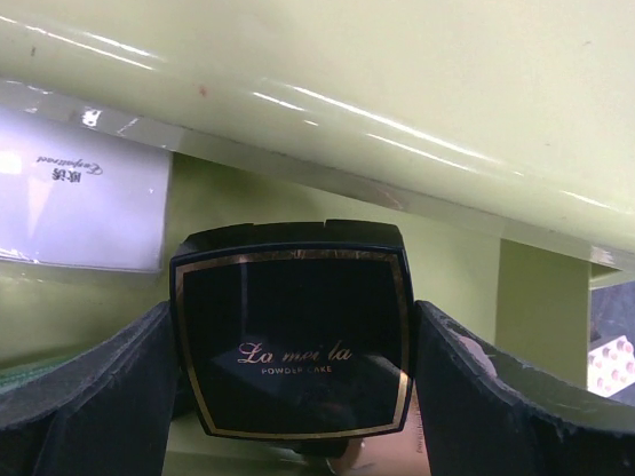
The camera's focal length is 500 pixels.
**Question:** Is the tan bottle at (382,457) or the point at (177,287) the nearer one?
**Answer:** The point at (177,287).

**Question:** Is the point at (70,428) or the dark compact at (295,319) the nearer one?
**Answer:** The point at (70,428).

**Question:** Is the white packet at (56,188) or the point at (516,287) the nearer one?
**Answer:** The white packet at (56,188).

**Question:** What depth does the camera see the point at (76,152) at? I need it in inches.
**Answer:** 5.6 in.

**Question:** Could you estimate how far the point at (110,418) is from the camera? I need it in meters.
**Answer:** 0.087 m.

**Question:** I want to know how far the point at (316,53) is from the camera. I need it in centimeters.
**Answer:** 11.8 cm.

